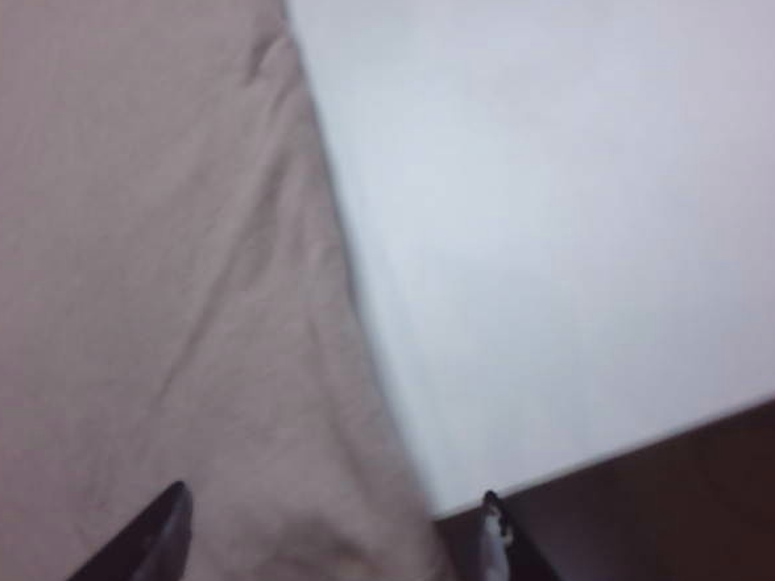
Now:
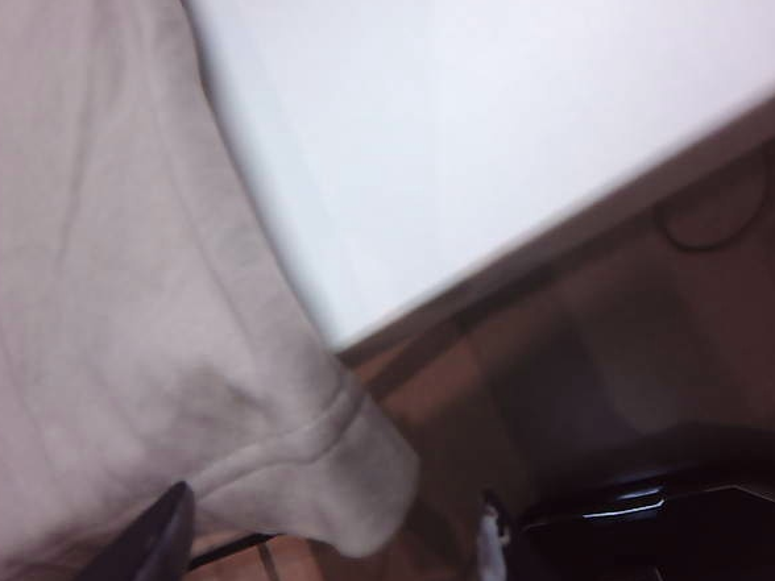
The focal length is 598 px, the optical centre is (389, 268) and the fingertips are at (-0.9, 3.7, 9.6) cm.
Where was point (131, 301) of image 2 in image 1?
[236, 448]
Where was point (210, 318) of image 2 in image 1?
[326, 476]
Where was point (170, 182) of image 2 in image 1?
[302, 357]
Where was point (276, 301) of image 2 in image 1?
[402, 475]
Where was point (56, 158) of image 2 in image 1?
[175, 313]
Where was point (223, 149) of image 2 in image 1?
[363, 348]
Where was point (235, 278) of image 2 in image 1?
[369, 452]
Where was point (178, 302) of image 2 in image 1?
[292, 457]
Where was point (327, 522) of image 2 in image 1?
out of view
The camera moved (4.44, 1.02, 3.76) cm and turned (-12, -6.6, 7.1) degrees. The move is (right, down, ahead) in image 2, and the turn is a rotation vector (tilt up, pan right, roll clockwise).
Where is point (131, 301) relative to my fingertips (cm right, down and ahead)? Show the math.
Match in image 1: (236, 448)
Lens distortion: small
With the camera's turn undone = (236, 448) rotated by (12, 6.6, -7.1) degrees = (327, 328)
Disparity in x = 327 - 131 = 196 px
Pixels from centre = 327 - 389 = -62 px
Depth = (focal length * move right - pixels from centre * move ahead) / disparity = (598 * 4.44 - (-62) * 3.76) / 196 = (2655.12 - (-233.12)) / 196 = 2888.24 / 196 = 14.7 cm
Right of the camera = (x - centre x) * depth / focal length = (131 - 389) * 14.7 / 598 = -6.3 cm
Down from the camera = (y - centre y) * depth / focal length = (301 - 268) * 14.7 / 598 = 0.8 cm
Offset = (right, down, depth) - fingertips = (-6.3, 0.8, 14.7) - (-0.9, 3.7, 9.6) = (-5.4, -2.9, 5.1) cm
Between the fingers? no
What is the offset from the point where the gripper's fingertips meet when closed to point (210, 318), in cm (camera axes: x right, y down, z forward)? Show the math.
Match in image 1: (326, 476)
Lens distortion: small
With the camera's turn undone = (326, 476) rotated by (12, 6.6, -7.1) degrees = (414, 345)
Disparity in x = 414 - 210 = 204 px
Pixels from centre = 414 - 389 = 25 px
Depth = (focal length * move right - pixels from centre * move ahead) / disparity = (598 * 4.44 - 25 * 3.76) / 204 = (2655.12 - 94) / 204 = 2561.12 / 204 = 12.6 cm
Right of the camera = (x - centre x) * depth / focal length = (210 - 389) * 12.6 / 598 = -3.8 cm
Down from the camera = (y - centre y) * depth / focal length = (318 - 268) * 12.6 / 598 = 1.1 cm
Offset = (right, down, depth) - fingertips = (-3.8, 1.1, 12.6) - (-0.9, 3.7, 9.6) = (-2.9, -2.6, 3.0) cm
Between the fingers? no
